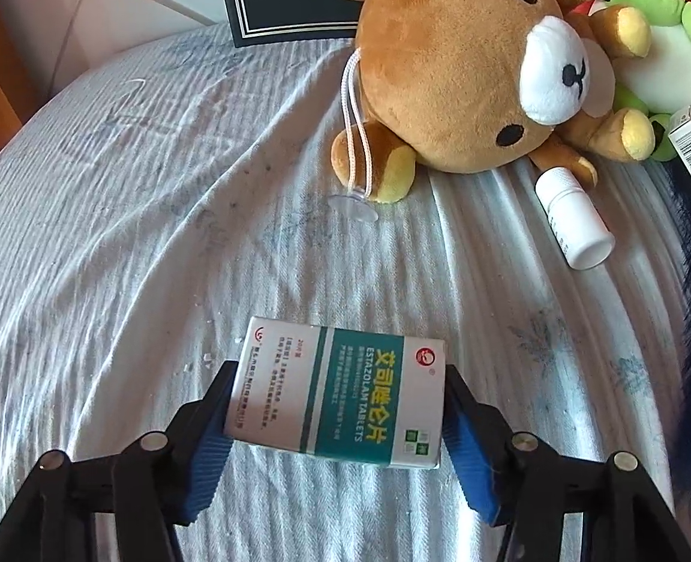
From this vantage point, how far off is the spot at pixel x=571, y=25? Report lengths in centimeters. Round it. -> 14 centimeters
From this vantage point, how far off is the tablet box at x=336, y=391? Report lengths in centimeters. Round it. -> 9 centimeters
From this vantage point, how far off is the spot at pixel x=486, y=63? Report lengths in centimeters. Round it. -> 12 centimeters
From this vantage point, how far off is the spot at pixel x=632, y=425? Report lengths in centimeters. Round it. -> 12 centimeters
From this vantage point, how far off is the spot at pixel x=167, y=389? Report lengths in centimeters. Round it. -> 14 centimeters
